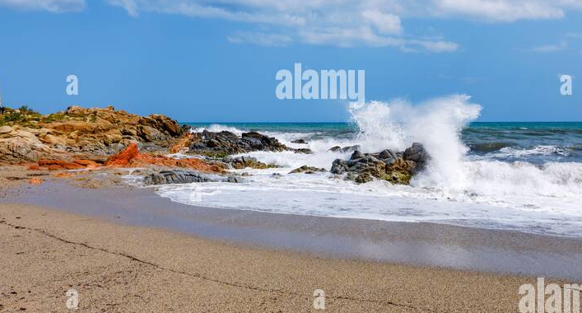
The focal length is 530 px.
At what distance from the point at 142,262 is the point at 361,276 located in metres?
2.59

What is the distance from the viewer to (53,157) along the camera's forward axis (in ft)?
73.7

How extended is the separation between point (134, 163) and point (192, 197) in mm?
8492

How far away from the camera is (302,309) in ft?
15.3

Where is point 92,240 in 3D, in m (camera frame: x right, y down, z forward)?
(-2.81, 1.18, 7.81)

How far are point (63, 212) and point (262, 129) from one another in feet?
212

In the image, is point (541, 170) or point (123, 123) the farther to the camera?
point (123, 123)

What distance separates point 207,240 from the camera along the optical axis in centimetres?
789

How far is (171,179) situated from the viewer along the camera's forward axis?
16.3 meters

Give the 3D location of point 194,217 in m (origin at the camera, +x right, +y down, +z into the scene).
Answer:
(-1.78, 1.13, 10.07)

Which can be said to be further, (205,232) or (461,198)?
(461,198)

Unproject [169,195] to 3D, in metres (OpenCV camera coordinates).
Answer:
(-2.97, 0.95, 13.34)

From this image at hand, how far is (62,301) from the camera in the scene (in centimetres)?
491

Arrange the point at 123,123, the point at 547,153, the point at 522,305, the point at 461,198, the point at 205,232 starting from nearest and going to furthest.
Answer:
the point at 522,305 < the point at 205,232 < the point at 461,198 < the point at 547,153 < the point at 123,123

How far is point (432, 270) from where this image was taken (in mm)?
6056

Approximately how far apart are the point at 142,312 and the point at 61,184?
1196 centimetres

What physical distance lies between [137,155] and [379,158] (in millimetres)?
10123

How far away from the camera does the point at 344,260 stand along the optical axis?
6622mm

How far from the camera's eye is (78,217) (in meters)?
9.93

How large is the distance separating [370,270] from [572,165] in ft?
42.8

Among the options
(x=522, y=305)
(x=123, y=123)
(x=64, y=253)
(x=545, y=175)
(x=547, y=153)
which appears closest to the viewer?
(x=522, y=305)

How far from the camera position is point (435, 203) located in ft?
38.8

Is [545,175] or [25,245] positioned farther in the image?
[545,175]
